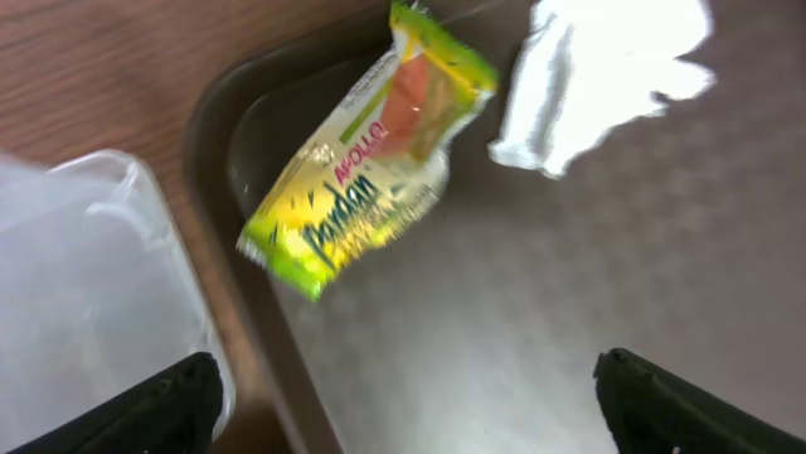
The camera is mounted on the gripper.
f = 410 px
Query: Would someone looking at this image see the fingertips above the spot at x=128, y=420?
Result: Yes.
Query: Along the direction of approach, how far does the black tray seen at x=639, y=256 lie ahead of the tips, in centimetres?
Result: 9.6 cm along the approach axis.
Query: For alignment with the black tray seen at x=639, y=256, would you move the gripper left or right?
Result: Going by the photo, right.
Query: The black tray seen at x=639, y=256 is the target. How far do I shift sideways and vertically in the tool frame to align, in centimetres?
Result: Move 11.1 cm right and 2.5 cm down.
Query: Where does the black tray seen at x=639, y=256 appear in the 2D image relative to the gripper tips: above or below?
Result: In the 2D image, the black tray seen at x=639, y=256 is above the gripper tips.
